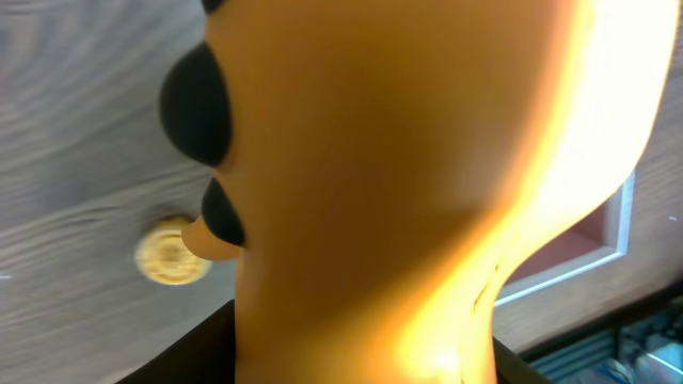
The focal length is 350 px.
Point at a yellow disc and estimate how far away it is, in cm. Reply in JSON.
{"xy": [170, 255], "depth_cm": 27.0}
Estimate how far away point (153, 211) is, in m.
0.279
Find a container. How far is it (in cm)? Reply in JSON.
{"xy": [603, 255], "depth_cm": 28.5}
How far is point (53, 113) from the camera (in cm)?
24.0
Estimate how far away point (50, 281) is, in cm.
28.1
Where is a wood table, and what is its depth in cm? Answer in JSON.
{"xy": [76, 128], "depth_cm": 24.6}
